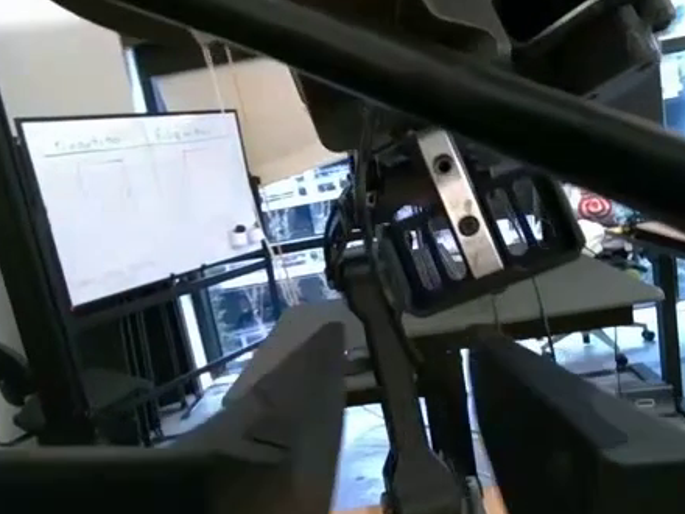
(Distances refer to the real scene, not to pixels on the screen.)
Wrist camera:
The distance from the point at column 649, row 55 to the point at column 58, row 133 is 2.67 m.
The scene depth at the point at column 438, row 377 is 0.88 m.
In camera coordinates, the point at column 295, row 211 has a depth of 3.31 m.
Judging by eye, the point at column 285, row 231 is 3.33 m from the camera.
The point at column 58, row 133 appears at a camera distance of 2.37 m.
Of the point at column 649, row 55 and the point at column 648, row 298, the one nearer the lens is the point at column 649, row 55.
